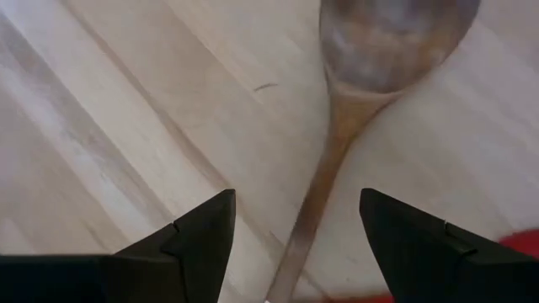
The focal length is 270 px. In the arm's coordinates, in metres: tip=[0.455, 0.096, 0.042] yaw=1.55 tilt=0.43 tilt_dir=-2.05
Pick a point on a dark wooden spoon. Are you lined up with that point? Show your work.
Dark wooden spoon: at (390, 38)
Going straight down, the gripper lands at: (317, 177)
Gap right in the picture ≈ 0.031 m
Gap up in the picture ≈ 0.063 m
Picture right, in the arm's axes = (cos(yaw), sin(yaw)) = (cos(1.55), sin(1.55)) = (0.021, 1.000)
Picture up, in the arm's axes = (-sin(yaw), cos(yaw)) = (-1.000, 0.021)
Move = gap right * picture right + gap up * picture up = 0.031 * (0.021, 1.000) + 0.063 * (-1.000, 0.021) = (-0.062, 0.032) m
New position = tip + move = (0.455, 0.096) + (-0.062, 0.032) = (0.393, 0.128) m
Length of the move = sqrt((-0.062)^2 + 0.032^2) = 0.070 m
Lined up (within 0.02 m)? 0.070 >= 0.02, so no
